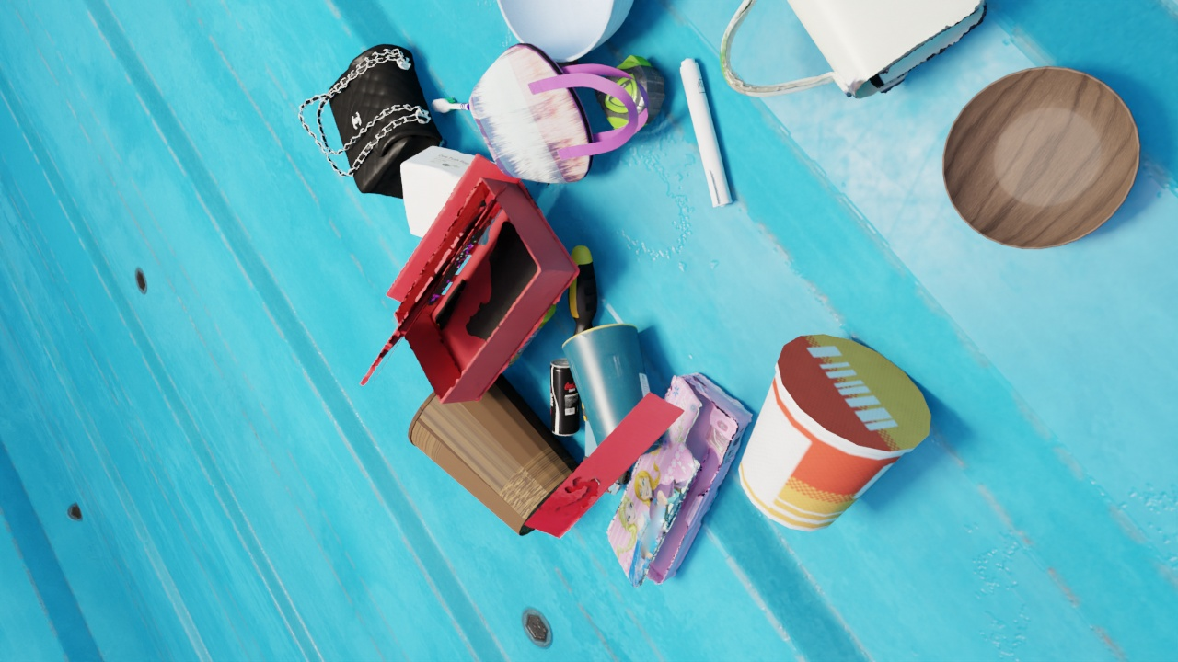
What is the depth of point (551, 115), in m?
0.744
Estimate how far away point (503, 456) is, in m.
0.889
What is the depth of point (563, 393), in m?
0.913
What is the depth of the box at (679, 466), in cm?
84.0
